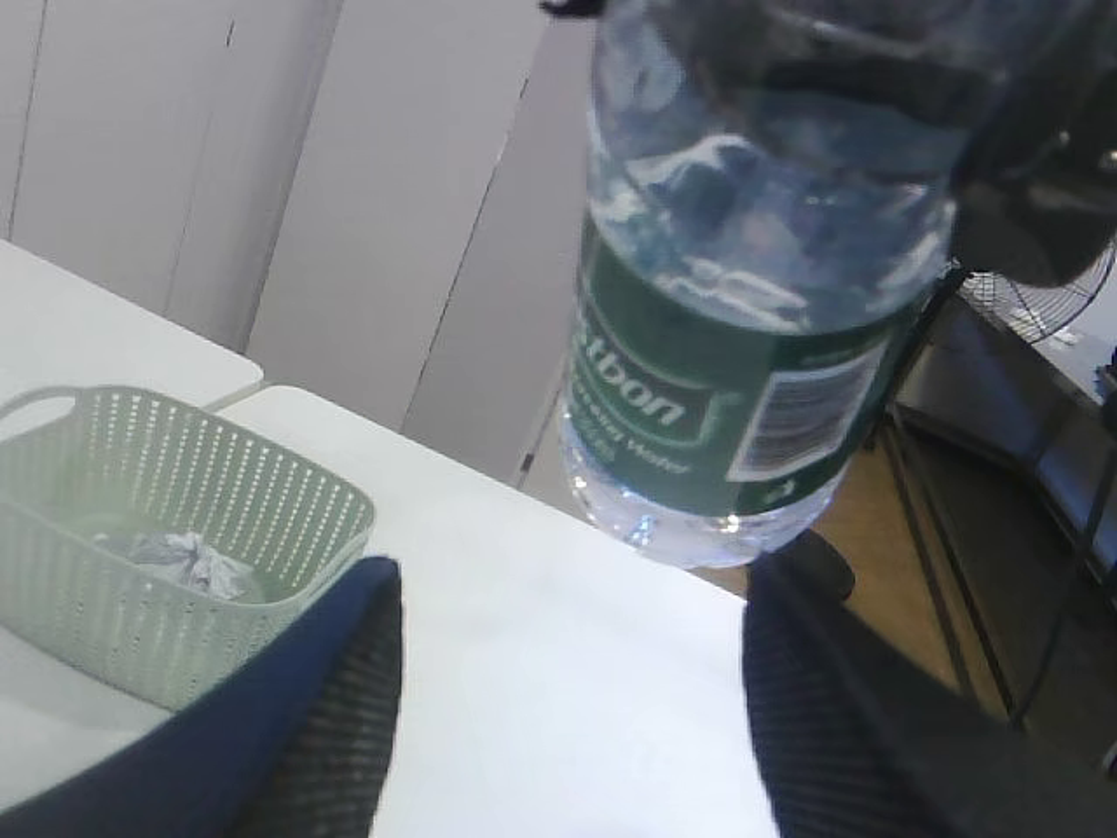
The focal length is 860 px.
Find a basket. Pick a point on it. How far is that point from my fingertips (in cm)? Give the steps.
Where the fingertips would meet: at (575, 615), depth: about 12.0 cm
Basket: at (137, 461), depth: about 57.4 cm
Forward = object depth - fingertip depth = 57.4 - 12.0 = 45.4 cm
Right of the fingertips: about -28.2 cm
Down from the fingertips: about 1.6 cm
Straight-line distance = sqrt(forward^2 + right^2 + down^2) = sqrt(45.4^2 + (-28.2)^2 + 1.6^2) = 53.5 cm
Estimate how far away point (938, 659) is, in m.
2.25
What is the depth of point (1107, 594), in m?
2.82
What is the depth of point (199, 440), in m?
0.57
